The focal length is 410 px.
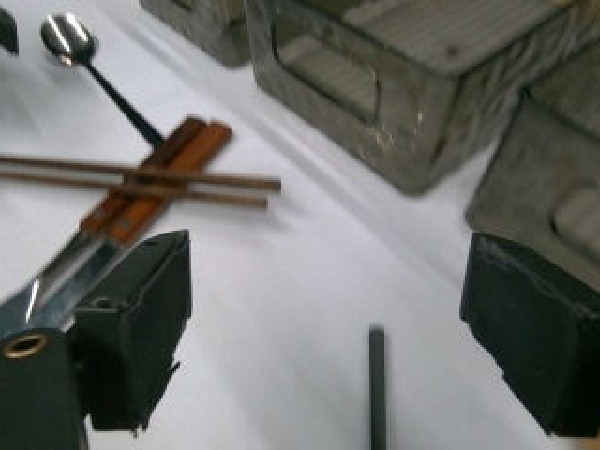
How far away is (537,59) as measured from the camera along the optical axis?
205mm

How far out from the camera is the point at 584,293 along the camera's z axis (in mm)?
72

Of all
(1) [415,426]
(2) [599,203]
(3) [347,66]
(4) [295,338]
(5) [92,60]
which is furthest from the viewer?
(5) [92,60]

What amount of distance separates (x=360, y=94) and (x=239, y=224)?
0.125m

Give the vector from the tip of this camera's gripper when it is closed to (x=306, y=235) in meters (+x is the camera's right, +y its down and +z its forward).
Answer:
(-0.002, -0.003, 0.100)

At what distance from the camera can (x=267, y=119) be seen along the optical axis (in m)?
0.267

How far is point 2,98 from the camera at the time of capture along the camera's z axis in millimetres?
298

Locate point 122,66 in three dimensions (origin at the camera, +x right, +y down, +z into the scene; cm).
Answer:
(-13.9, -12.4, 31.4)

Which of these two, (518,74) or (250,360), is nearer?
(250,360)

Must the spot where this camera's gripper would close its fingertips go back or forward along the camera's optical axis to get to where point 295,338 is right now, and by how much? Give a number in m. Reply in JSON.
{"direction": "forward", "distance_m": 0.069}

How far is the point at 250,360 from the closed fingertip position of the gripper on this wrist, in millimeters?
86

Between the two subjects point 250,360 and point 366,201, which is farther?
point 366,201

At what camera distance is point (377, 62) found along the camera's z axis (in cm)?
18.3

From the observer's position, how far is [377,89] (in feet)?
0.632

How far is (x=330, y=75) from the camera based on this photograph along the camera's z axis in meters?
0.284

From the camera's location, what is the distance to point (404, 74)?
17.6 cm

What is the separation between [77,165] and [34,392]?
8.41 inches

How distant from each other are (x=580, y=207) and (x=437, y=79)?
0.362ft

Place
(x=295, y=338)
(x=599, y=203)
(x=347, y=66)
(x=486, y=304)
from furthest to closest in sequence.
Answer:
(x=347, y=66), (x=599, y=203), (x=295, y=338), (x=486, y=304)

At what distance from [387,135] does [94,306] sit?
0.570 feet

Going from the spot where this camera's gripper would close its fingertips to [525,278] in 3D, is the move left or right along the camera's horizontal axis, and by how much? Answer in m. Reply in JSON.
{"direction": "right", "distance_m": 0.038}

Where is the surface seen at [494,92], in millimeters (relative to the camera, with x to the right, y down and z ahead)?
(92, -63, 196)

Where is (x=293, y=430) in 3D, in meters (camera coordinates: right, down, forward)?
(-0.003, 0.081, 0.160)

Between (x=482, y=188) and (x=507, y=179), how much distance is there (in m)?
0.015

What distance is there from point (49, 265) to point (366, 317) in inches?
6.31

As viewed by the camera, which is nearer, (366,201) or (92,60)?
(366,201)

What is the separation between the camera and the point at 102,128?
0.271m
